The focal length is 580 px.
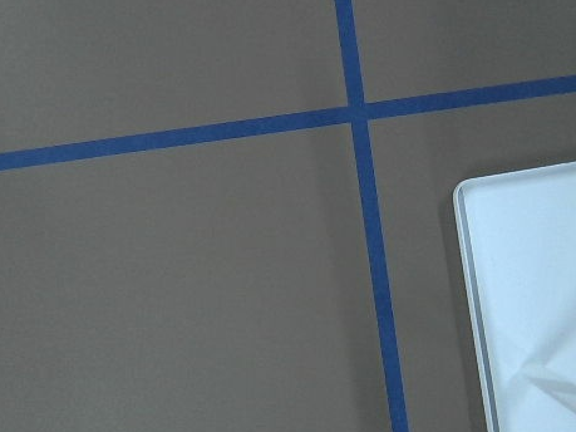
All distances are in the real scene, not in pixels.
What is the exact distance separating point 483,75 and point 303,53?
0.11 m

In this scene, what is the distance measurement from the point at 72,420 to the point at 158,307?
0.09 meters

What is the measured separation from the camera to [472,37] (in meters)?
0.34

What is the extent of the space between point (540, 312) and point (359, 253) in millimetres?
112

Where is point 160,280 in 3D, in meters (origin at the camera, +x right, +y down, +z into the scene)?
(-0.076, 0.039, 0.349)

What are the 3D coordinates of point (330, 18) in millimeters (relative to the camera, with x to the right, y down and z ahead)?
(25, -116, 344)

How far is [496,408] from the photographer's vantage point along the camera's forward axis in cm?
34.5

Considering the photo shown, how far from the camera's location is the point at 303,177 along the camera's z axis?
0.35 metres

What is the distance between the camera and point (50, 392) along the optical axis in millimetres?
352

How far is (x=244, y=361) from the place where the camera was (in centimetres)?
35.0

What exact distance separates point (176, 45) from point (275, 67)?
6.0cm

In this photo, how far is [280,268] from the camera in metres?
0.35

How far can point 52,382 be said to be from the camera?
352mm

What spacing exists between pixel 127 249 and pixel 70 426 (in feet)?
0.37

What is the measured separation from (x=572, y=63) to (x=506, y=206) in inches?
3.67

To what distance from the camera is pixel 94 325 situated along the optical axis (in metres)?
0.35

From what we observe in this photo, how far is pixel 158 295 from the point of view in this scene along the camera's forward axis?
35.0cm

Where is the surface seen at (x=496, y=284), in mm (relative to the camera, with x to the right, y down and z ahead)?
(123, 41, 344)
